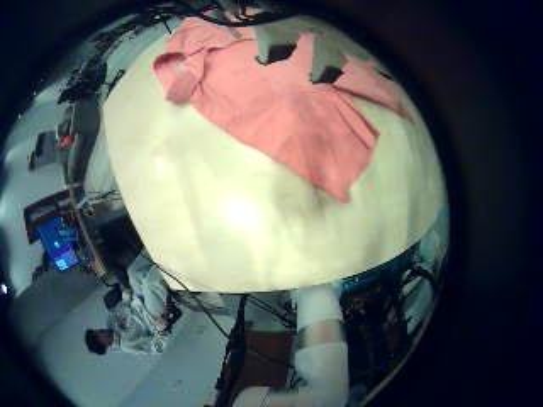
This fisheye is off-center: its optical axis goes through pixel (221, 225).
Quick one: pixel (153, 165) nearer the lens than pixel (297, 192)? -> No
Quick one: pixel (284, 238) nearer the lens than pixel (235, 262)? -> Yes
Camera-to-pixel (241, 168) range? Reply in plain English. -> Looks like 18.2 cm.
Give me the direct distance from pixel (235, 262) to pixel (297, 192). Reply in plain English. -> 17.3 cm
